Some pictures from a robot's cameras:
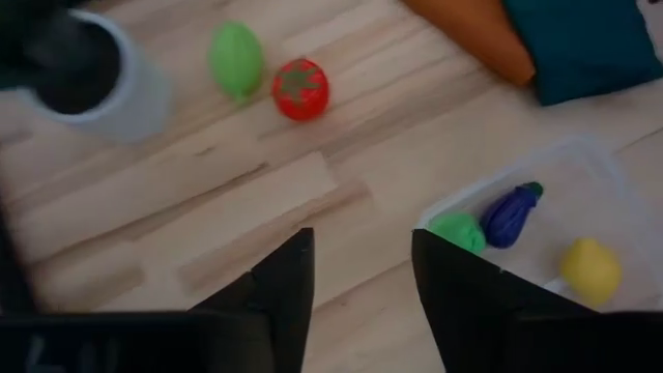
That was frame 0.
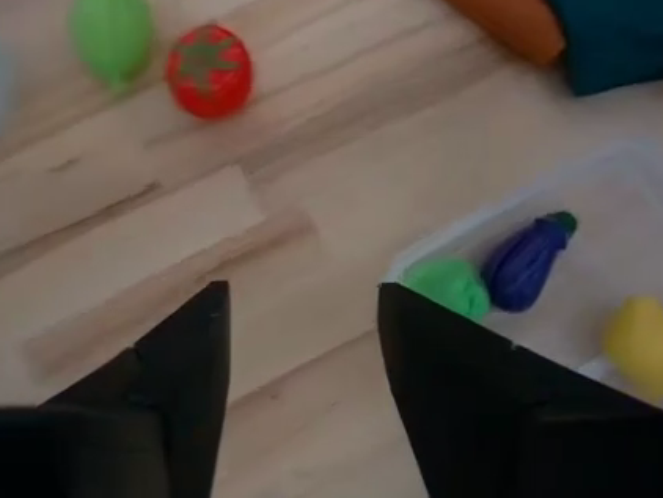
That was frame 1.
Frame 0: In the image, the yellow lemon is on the right.
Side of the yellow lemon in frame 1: right.
